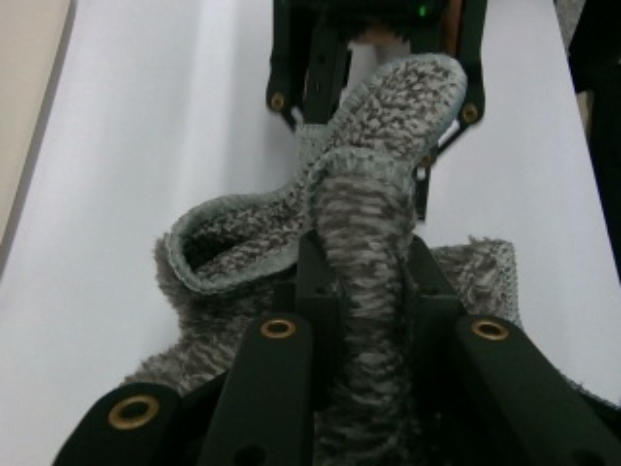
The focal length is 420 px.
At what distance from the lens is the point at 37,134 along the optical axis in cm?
24.8

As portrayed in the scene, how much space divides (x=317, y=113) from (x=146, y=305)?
130mm

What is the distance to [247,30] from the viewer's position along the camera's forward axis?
0.845 feet

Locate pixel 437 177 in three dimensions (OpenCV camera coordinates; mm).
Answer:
(66, -29, 216)

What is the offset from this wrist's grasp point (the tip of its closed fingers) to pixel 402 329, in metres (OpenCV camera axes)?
(0.006, 0.011, -0.031)

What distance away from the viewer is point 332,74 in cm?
15.8

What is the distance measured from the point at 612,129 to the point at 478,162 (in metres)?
0.17

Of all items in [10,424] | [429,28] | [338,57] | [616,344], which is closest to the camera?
[429,28]

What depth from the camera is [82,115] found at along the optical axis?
0.25 metres

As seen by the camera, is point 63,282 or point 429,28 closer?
point 429,28

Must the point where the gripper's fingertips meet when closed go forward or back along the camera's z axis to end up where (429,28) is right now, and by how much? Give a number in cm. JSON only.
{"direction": "forward", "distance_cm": 1.9}

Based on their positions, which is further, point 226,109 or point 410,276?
point 226,109

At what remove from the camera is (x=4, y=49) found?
0.724 feet

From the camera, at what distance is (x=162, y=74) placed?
255 mm

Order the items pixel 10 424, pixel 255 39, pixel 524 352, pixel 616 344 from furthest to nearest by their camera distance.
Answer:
pixel 255 39 → pixel 10 424 → pixel 616 344 → pixel 524 352

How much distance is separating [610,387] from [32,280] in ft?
0.94

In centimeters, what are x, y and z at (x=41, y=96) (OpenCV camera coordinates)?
(-15.7, -8.0, 24.8)

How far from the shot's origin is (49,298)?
0.22 metres

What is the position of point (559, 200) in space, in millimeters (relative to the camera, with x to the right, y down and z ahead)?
(123, -16, 205)

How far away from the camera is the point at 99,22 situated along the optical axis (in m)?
0.27

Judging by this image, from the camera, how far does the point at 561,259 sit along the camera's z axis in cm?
19.7

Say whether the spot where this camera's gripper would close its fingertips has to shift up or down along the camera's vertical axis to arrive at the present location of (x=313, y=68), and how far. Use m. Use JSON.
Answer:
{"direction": "up", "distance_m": 0.069}

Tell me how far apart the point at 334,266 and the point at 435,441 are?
3.8cm

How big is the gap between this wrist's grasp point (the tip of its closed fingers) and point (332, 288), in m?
0.03

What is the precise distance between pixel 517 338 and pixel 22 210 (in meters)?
0.26

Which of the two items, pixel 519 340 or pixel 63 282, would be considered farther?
pixel 63 282

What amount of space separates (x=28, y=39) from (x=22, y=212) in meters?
0.10
